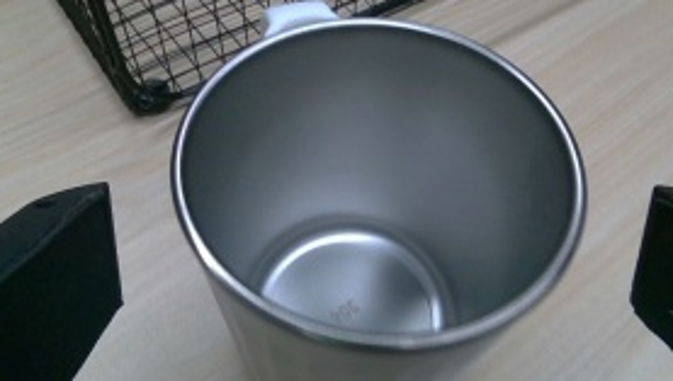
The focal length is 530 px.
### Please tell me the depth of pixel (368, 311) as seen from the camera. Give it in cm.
It's about 18.2 centimeters away.

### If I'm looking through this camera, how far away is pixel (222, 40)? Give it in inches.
Approximately 10.9 inches.

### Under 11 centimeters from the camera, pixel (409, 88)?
No

